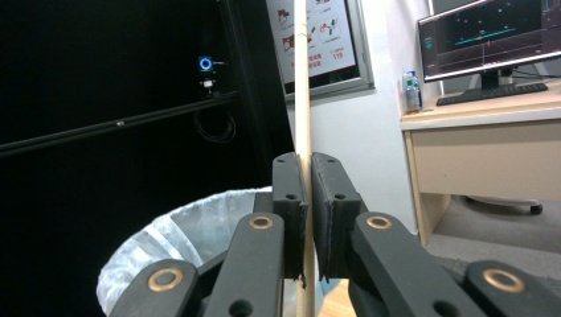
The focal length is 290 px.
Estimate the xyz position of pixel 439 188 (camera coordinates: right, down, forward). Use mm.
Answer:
(811, 146, 1442)

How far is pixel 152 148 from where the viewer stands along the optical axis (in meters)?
1.340

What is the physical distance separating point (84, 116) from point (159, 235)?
100.6 centimetres

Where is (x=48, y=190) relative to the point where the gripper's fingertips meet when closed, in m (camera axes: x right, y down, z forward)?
(-0.867, 0.109, 0.945)

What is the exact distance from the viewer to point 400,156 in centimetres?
150.4

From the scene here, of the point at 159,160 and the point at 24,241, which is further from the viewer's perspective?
the point at 159,160

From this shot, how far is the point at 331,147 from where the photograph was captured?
175.7 centimetres

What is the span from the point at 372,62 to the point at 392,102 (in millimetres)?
222

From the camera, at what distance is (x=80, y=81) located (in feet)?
3.708

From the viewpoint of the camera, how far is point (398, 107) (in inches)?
56.17

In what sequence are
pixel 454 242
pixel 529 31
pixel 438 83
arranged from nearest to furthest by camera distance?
pixel 529 31, pixel 454 242, pixel 438 83

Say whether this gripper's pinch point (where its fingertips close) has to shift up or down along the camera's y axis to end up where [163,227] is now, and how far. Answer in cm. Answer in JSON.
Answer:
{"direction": "down", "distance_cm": 8.8}

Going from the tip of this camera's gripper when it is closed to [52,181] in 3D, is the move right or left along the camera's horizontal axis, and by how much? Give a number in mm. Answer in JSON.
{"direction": "left", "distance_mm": 859}

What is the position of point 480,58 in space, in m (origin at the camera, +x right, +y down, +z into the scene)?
(1.044, -0.521, 1.474)

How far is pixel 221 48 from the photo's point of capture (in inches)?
62.45

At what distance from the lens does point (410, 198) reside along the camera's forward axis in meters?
1.548

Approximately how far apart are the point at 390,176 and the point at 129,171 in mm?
1316

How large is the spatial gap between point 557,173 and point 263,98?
1.338 metres

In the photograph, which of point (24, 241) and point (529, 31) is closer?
point (24, 241)

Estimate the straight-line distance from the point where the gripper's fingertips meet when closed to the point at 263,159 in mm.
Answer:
1543

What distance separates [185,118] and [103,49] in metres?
0.450

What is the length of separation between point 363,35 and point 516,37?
2.367 ft

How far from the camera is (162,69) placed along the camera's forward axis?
1368 mm

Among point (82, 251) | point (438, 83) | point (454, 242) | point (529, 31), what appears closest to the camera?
point (82, 251)

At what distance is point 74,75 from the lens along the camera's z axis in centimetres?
111.7

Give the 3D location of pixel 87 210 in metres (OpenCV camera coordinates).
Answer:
(-0.772, 0.208, 1.150)

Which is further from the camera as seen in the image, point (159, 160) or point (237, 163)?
point (237, 163)
